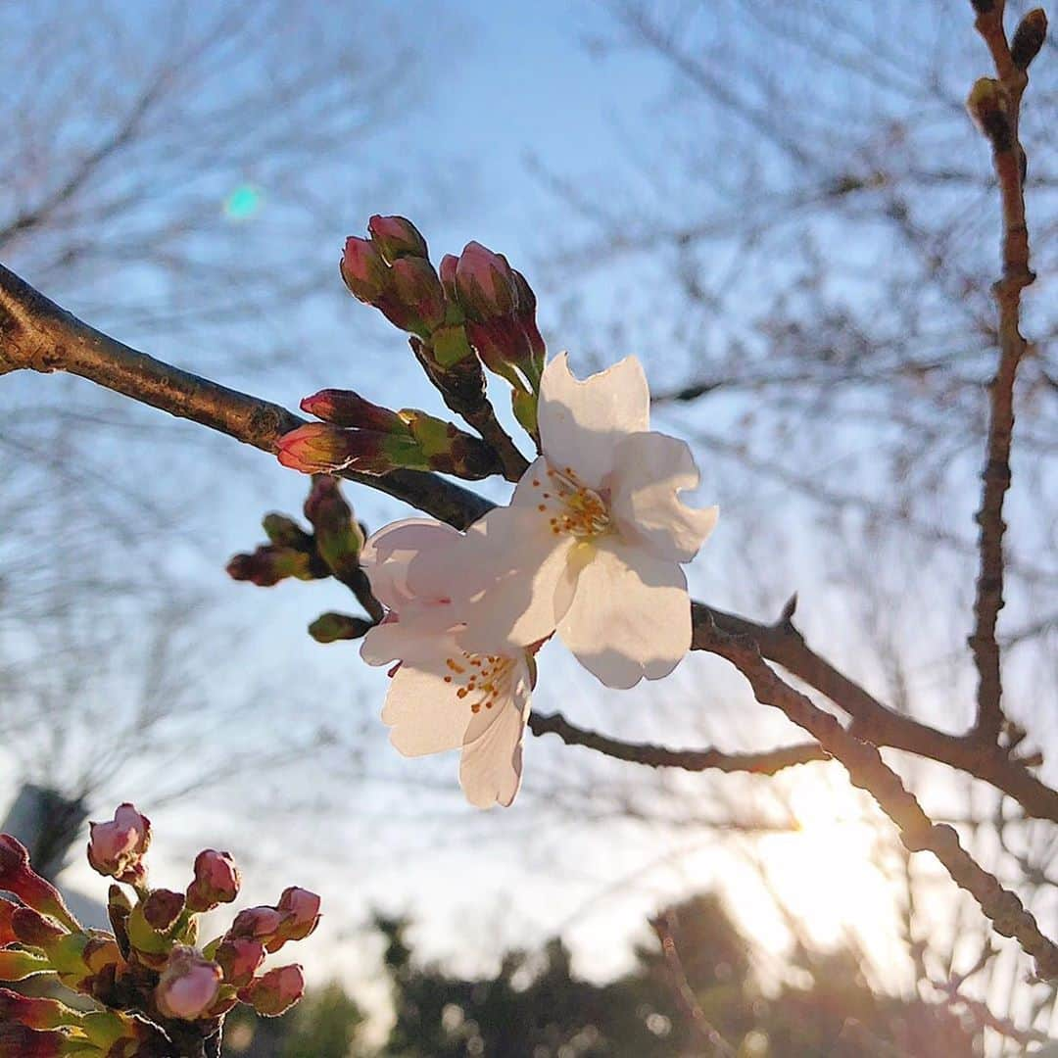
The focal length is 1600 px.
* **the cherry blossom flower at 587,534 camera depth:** 17cm
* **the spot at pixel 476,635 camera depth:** 16cm
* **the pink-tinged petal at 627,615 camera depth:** 17cm
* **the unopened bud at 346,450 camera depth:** 17cm
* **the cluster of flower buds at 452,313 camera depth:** 18cm
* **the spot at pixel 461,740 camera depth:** 19cm
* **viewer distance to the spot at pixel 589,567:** 17cm
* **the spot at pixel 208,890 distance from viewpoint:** 18cm
